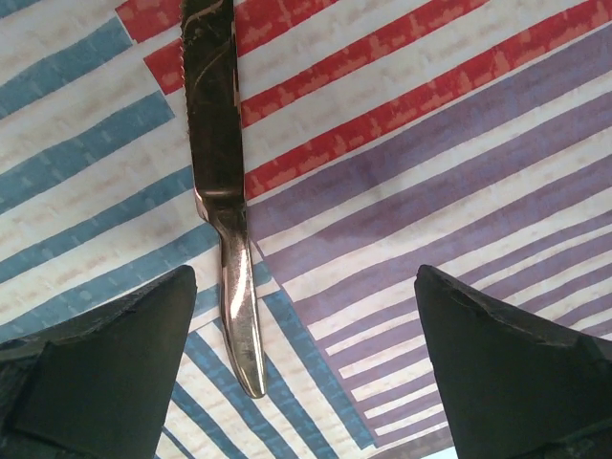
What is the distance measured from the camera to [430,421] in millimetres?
220

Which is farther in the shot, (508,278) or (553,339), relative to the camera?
(508,278)

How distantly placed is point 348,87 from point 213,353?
5.40 inches

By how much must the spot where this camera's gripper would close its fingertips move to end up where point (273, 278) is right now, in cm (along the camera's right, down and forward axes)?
(-1.4, 0.5, 1.8)

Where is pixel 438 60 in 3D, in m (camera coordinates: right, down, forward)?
(0.047, -0.061, 0.135)

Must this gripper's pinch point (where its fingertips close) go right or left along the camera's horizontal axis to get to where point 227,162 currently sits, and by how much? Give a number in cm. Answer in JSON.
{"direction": "left", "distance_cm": 2.9}

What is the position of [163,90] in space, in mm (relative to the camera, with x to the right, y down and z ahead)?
(-51, -49, 131)

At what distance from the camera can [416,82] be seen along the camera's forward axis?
13.7 cm

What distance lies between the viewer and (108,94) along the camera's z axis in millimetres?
130

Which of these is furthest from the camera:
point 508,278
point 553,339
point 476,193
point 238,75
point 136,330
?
point 508,278

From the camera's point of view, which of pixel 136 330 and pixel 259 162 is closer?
pixel 136 330

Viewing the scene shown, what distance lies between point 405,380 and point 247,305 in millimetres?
100

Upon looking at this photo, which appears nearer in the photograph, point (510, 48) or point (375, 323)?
point (510, 48)

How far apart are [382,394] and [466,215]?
11.0 cm

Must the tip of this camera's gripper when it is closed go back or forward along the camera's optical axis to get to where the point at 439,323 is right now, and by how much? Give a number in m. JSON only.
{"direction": "back", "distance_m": 0.027}

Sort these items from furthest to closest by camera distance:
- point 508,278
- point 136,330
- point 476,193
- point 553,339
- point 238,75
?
point 508,278
point 476,193
point 238,75
point 136,330
point 553,339

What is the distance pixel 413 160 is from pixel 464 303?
2.62 inches

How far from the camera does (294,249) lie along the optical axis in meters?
0.162

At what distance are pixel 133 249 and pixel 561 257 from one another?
0.196m

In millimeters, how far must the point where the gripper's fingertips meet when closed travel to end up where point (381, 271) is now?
41

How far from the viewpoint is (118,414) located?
8.7cm

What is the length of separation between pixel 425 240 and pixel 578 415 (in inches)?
4.24

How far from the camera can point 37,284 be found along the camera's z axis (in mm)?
159

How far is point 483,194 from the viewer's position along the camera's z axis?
0.159 metres

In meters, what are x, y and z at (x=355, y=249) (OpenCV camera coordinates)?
(0.020, 0.009, 0.165)

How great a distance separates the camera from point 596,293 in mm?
189

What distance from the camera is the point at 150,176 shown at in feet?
0.471
